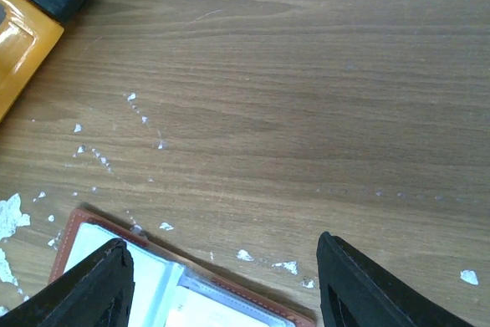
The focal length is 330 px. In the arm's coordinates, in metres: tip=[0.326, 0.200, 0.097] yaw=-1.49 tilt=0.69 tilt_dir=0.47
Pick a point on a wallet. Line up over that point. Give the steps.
Wallet: pixel (184, 303)
Going straight down, the gripper lands at: (273, 230)
Gap right in the image ≈ -0.047 m
Gap up in the image ≈ -0.037 m
Image right, in the arm's axes = (cos(yaw), sin(yaw)) = (cos(-1.49), sin(-1.49)) = (0.081, -0.997)
Image up, in the arm's axes = (-sin(yaw), cos(yaw)) = (0.997, 0.081)
Move = gap right · image right + gap up · image up = -0.047 · (0.081, -0.997) + (-0.037) · (0.997, 0.081) = (-0.041, 0.044) m
New position = tip + move = (0.326, 0.200) + (-0.041, 0.044) = (0.285, 0.244) m
Length of the move = √((-0.041)² + 0.044²) = 0.060 m
Lined up before the move (within 0.02 m)? 0.060 ≥ 0.02, so no
